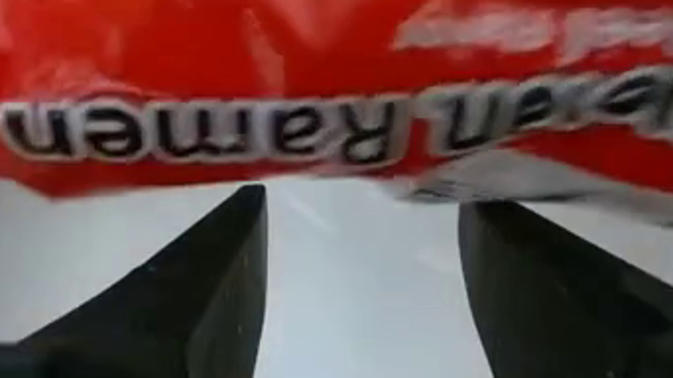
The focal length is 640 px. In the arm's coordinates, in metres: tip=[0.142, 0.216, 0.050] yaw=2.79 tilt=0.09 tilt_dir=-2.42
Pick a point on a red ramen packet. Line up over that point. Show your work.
Red ramen packet: pixel (335, 75)
Spot straight below the gripper: (341, 105)
Gap right in the picture: about -0.010 m
Gap up in the picture: about 0.034 m
Picture right, in the arm's axes = (cos(yaw), sin(yaw)) = (cos(2.79), sin(2.79)) = (-0.939, 0.344)
Picture up, in the arm's axes = (-sin(yaw), cos(yaw)) = (-0.344, -0.939)
Move = gap right * picture right + gap up * picture up = -0.010 * (-0.939, 0.344) + 0.034 * (-0.344, -0.939) = (-0.002, -0.035) m
Goal = tip + move = (0.142, 0.216) + (-0.002, -0.035) = (0.140, 0.181) m
Distance to move = sqrt((-0.002)^2 + (-0.035)^2) = 0.035 m
Already lined up (within 0.02 m)? 0.035 >= 0.02, so no
